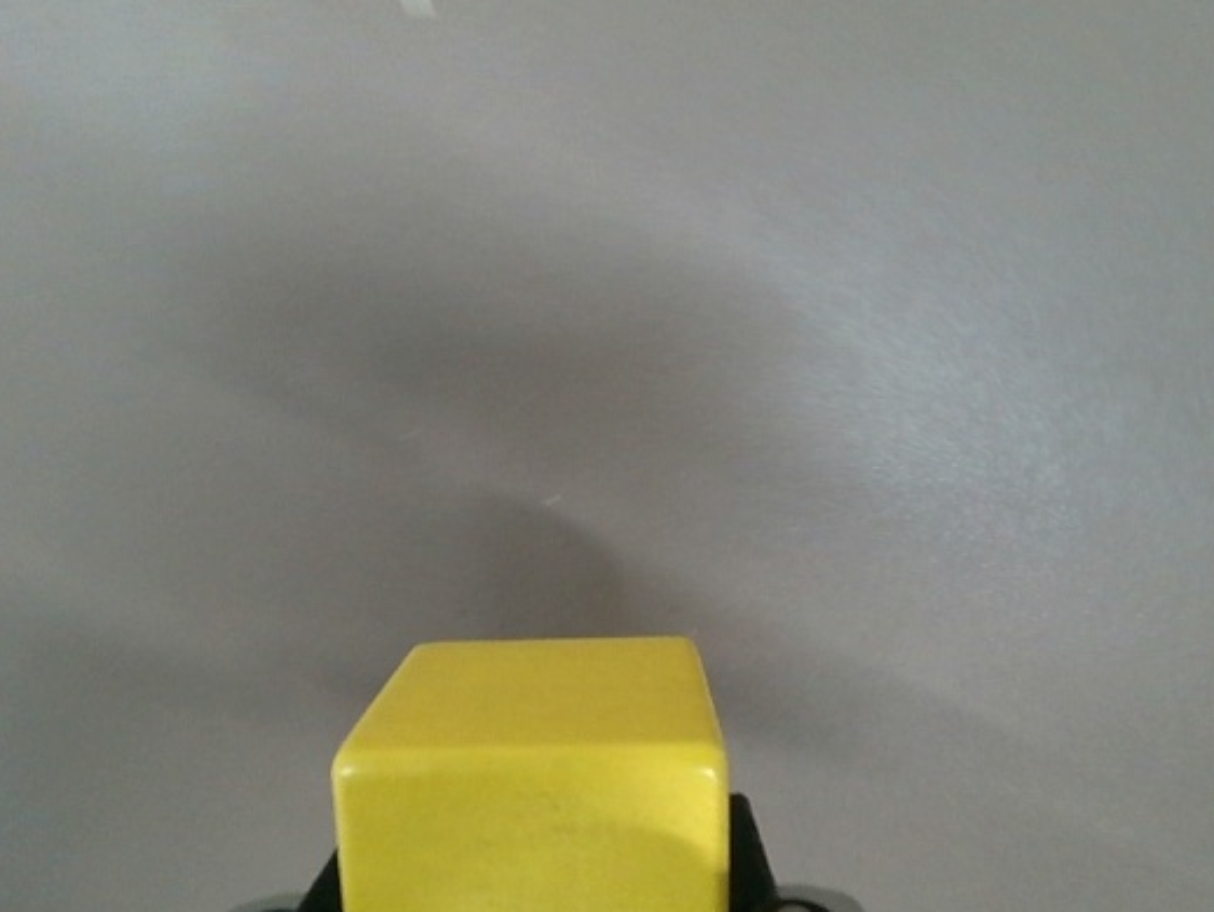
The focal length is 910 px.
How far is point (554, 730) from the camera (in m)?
0.117
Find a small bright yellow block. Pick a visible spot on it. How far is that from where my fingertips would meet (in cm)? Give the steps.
Where the fingertips would meet: pixel (555, 840), depth ≈ 16.4 cm
Small bright yellow block: pixel (533, 788), depth ≈ 11.2 cm
Ahead = object depth − fingertip depth = 11.2 − 16.4 = -5.2 cm
Right of the fingertips ≈ 0.1 cm
Down from the fingertips ≈ -2.5 cm
Distance = √(ahead² + right² + down²) = √((-5.2)² + 0.1² + (-2.5)²) = 5.8 cm
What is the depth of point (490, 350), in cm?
21.8
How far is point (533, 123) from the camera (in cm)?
20.9
